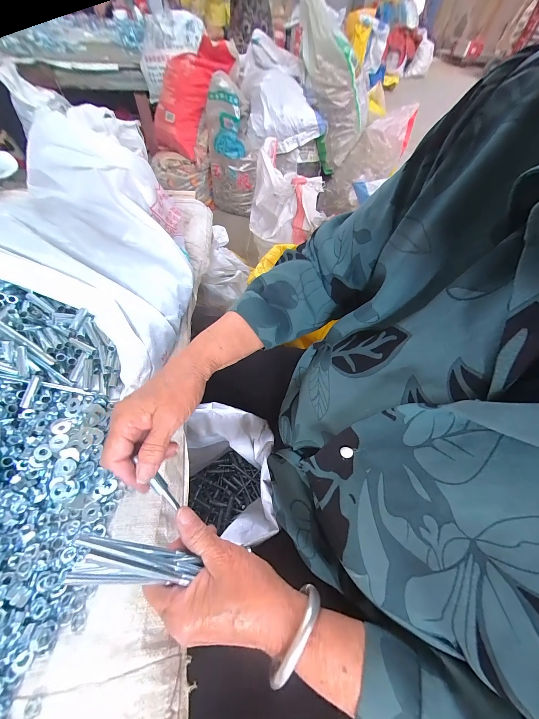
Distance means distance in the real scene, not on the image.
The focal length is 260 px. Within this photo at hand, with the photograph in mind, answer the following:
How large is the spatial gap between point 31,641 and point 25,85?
210.1 cm

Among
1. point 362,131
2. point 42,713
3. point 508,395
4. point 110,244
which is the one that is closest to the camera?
point 508,395

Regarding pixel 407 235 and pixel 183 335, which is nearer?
pixel 407 235

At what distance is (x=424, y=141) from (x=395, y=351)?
167mm

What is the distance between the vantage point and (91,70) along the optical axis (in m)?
1.512

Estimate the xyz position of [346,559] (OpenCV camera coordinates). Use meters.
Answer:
(0.068, 0.176, 0.230)

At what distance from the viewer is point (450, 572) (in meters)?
0.163

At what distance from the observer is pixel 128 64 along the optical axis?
1.517m

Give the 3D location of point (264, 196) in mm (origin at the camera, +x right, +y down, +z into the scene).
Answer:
(-18, -541, 867)

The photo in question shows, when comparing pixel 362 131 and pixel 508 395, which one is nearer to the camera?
pixel 508 395

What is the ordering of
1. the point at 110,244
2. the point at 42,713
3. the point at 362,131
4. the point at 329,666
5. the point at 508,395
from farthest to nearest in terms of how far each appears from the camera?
the point at 362,131 → the point at 110,244 → the point at 42,713 → the point at 329,666 → the point at 508,395

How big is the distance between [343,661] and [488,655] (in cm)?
9.9

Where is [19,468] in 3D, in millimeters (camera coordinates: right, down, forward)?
(-291, 127, 305)

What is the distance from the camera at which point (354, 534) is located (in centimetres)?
22.3

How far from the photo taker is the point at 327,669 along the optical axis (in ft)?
0.622

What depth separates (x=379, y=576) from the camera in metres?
0.206

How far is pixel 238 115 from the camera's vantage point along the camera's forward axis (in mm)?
1182

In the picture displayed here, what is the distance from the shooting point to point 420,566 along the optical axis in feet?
0.586

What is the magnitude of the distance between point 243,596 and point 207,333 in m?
0.237

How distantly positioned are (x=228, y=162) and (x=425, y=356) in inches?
60.01

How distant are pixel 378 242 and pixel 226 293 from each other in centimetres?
57.9

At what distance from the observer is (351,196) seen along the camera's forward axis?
4.583 feet

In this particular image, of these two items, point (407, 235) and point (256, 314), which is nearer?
point (407, 235)
